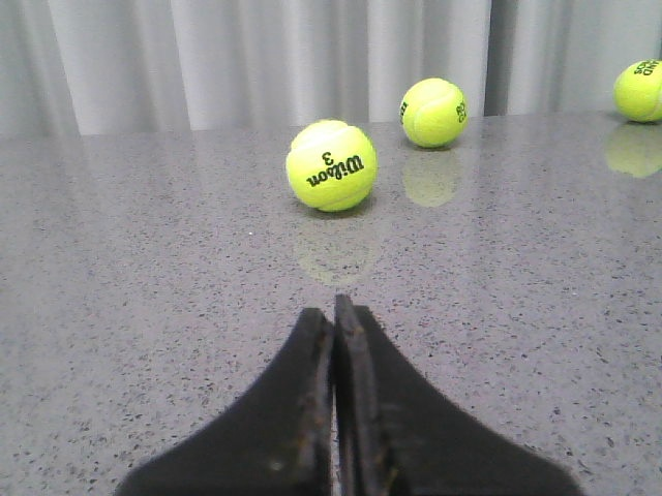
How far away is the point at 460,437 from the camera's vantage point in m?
0.068

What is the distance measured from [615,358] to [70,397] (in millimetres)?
238

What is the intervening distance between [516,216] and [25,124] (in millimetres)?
639

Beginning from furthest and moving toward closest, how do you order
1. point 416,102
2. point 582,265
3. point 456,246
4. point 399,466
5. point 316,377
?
point 416,102 → point 456,246 → point 582,265 → point 316,377 → point 399,466

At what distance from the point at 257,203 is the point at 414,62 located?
0.331 metres

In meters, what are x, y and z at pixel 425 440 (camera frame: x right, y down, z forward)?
(0.012, 0.028, 0.067)

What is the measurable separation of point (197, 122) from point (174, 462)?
0.632 m

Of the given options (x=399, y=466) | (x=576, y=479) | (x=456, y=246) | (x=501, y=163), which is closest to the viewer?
(x=399, y=466)

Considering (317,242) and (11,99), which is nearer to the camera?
(317,242)

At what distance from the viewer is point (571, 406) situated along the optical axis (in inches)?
7.85

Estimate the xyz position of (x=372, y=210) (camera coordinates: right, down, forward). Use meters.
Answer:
(0.032, -0.011, 0.390)

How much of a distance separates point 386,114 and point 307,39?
0.437 ft

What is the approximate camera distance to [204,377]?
8.97 inches

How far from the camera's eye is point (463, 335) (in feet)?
0.800

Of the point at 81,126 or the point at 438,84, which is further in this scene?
the point at 81,126

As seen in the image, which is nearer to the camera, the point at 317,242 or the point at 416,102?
the point at 317,242

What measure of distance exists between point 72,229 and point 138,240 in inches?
2.47

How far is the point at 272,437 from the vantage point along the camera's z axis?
0.220 feet

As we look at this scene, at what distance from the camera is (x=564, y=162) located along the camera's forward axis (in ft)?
1.514

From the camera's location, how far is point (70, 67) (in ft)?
2.039

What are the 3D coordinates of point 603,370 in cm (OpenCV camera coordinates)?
(11.5, 6.2, 21.7)

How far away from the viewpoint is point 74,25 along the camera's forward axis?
605mm

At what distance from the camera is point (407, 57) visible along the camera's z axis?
24.76 inches
